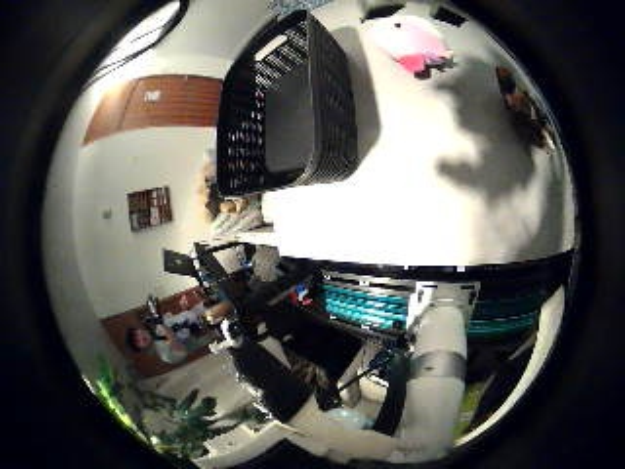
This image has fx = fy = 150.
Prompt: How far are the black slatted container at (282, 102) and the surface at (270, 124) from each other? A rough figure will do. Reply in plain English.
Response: The vector from the black slatted container at (282, 102) to the surface at (270, 124) has a length of 0.07 m.

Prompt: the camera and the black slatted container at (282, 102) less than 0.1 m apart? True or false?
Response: False

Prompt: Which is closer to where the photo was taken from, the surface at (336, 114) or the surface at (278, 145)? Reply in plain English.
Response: Between the surface at (278, 145) and the surface at (336, 114), the nearer to the camera turns out to be the surface at (336, 114).

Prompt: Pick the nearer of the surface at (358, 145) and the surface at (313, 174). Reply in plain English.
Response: Between the surface at (358, 145) and the surface at (313, 174), the one more in the foreground is the surface at (313, 174).

